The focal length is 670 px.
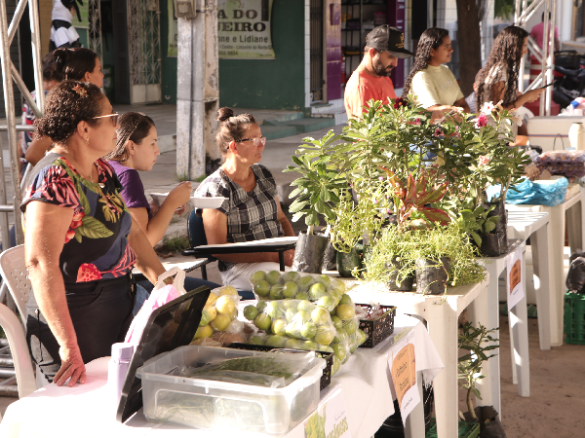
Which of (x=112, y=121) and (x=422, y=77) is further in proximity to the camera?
(x=422, y=77)

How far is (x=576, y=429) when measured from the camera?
127 inches

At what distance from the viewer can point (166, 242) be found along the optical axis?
6.13 m

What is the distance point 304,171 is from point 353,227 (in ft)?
0.96

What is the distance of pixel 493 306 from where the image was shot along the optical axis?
3.06 meters

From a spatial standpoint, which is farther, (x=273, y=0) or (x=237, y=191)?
(x=273, y=0)

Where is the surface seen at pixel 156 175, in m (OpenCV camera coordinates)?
(-1.65, -0.53, 8.14)

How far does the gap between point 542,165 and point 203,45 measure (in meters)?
4.09

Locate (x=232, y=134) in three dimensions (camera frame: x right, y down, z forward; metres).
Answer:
(-0.30, -0.43, 3.39)

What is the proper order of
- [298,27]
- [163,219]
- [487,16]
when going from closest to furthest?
1. [163,219]
2. [298,27]
3. [487,16]

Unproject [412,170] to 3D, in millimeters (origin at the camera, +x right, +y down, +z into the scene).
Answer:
(514, -206, 2857)

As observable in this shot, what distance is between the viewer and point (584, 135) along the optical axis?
517 centimetres

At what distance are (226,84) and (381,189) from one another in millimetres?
11143

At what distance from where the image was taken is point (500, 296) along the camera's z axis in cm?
455

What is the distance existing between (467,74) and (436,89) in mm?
5933

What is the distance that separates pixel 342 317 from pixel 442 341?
0.72 metres

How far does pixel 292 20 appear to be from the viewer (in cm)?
1270

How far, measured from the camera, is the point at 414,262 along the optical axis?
8.08 feet

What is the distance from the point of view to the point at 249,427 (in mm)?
1440

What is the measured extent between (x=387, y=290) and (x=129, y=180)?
1.19m

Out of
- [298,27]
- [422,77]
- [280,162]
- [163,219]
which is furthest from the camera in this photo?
[298,27]

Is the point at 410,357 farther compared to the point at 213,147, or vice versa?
the point at 213,147

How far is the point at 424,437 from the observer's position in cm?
245
